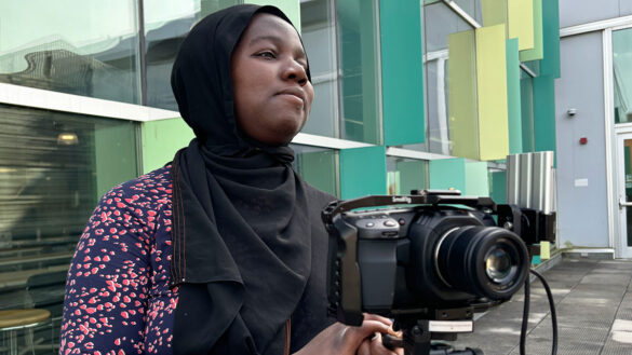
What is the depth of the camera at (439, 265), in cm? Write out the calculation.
Edge pixels: (328, 258), (552, 242)
Physical span ≈ 37.4 cm
Span in pixels = sqrt((552 - 328)^2 + (258 - 242)^2) = 225 px
Focal length ≈ 510 px
Distance = focal length * physical span / span in pixels = 510 * 37.4 / 225 = 84.8 cm
